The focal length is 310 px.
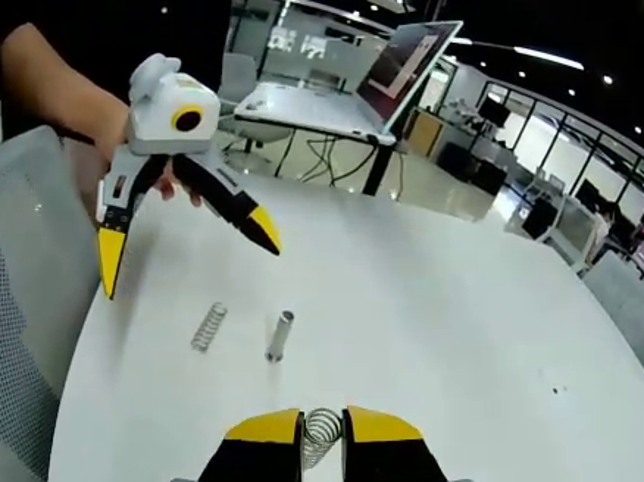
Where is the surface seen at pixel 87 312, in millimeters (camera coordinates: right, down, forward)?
(-240, 66, 247)

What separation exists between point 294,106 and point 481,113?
4610 millimetres

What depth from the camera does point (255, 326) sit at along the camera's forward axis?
0.292m

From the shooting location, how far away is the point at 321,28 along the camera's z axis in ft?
14.255

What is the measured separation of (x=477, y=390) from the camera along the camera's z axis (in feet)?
0.989

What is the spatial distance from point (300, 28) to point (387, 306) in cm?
539.4

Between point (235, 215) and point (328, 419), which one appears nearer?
point (328, 419)

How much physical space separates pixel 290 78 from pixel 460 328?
5205mm

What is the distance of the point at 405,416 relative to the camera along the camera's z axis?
25.2 centimetres

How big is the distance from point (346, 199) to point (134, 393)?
512 millimetres

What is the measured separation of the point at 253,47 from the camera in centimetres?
442.3

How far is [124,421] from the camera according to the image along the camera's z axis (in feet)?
0.560

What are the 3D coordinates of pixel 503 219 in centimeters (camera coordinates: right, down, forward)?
(252.9, -36.1, 383.8)

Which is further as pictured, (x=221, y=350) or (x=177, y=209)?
(x=177, y=209)

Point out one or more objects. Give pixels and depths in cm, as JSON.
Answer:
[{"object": "spring", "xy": [322, 429], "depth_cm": 10.8}]

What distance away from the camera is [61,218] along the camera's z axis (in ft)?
0.746

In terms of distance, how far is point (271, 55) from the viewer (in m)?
4.492
